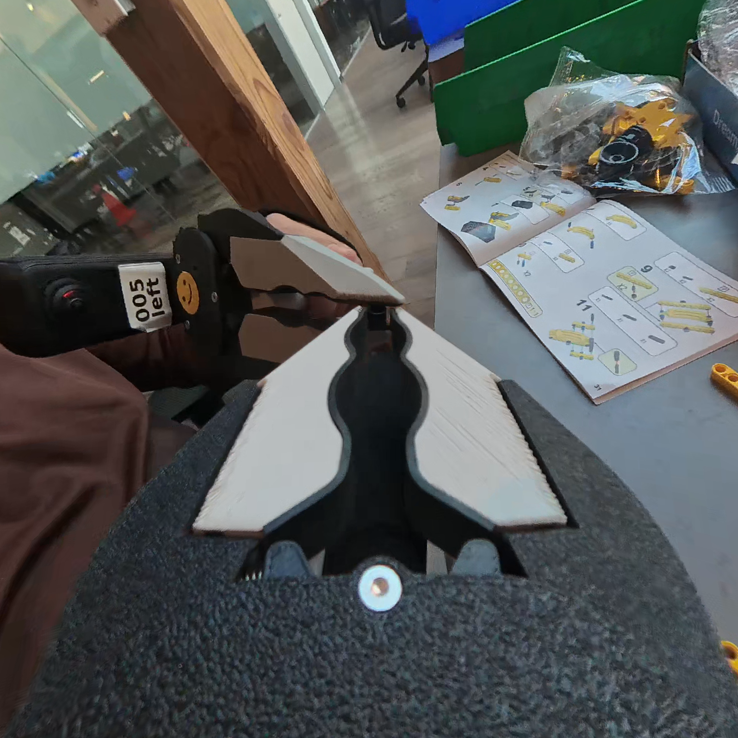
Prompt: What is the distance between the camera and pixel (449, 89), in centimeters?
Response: 44 cm.

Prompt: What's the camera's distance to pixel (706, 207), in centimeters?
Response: 28 cm.

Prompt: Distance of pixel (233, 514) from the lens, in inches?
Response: 3 in.

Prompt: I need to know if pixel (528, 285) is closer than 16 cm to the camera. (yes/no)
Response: No.

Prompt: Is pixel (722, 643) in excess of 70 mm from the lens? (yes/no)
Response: Yes.

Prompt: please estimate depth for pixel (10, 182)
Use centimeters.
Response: 298 cm.

